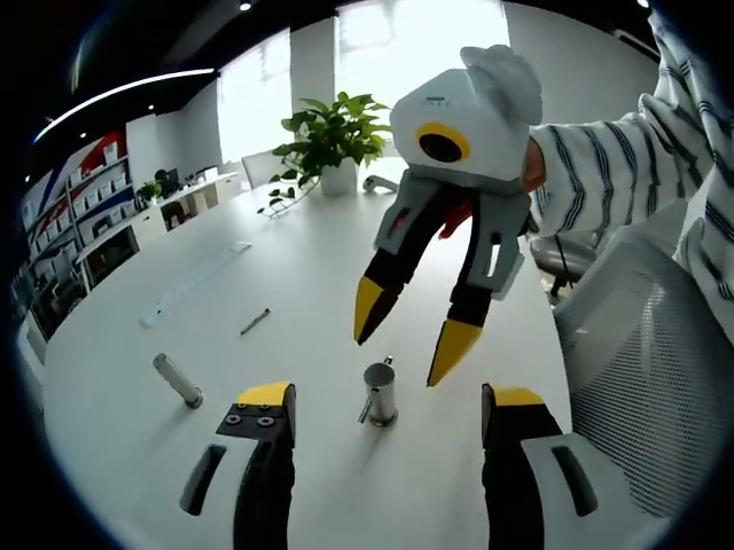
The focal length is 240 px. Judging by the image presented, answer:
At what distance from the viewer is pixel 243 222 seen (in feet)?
2.01

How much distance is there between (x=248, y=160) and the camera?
1255mm

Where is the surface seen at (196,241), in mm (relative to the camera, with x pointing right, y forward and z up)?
(-534, 533, 109)

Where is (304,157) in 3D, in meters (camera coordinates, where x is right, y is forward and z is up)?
(-0.248, 0.658, 0.379)

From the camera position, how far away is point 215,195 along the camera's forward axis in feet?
7.86

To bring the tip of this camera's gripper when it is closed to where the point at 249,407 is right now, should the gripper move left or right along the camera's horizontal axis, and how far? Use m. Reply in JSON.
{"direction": "left", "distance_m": 0.058}

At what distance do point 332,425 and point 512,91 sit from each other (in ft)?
0.84

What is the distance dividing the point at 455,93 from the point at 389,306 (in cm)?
14.2

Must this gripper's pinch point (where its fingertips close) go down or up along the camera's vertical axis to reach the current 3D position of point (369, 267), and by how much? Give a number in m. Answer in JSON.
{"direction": "up", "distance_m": 0.067}

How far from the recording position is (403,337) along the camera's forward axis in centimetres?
25.9

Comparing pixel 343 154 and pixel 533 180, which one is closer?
pixel 533 180

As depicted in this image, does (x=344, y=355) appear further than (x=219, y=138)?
No

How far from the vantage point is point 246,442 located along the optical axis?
0.181 feet

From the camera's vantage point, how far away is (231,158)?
3033mm

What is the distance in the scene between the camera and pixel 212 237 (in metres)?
0.54

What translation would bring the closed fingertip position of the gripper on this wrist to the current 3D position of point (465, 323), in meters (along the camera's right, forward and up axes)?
(0.044, 0.020, 0.032)

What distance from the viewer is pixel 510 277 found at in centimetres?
12.7

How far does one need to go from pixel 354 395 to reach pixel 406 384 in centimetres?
4.9

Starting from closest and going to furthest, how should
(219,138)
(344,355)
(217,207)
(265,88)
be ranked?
(344,355), (217,207), (265,88), (219,138)

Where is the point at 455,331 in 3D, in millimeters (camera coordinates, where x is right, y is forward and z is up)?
(43, 137, -31)

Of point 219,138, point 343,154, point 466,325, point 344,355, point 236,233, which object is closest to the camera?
point 466,325

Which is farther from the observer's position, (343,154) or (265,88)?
(265,88)

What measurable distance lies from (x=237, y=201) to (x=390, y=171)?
0.75 metres

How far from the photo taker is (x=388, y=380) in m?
0.14

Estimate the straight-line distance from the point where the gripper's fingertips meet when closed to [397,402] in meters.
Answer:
0.09

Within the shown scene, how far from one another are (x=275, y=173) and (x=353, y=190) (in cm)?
101.9

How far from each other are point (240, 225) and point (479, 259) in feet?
2.23
